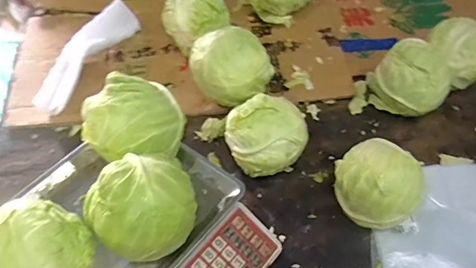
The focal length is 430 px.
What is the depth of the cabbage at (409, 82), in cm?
85.0
